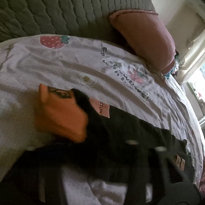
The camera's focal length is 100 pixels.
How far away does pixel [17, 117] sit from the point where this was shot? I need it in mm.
81 millimetres.

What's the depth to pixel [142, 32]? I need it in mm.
378 millimetres.

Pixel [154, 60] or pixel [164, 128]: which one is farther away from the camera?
Pixel [154, 60].

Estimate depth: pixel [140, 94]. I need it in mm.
274 millimetres.

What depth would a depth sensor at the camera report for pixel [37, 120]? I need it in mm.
92 millimetres.

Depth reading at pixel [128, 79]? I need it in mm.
298 millimetres.

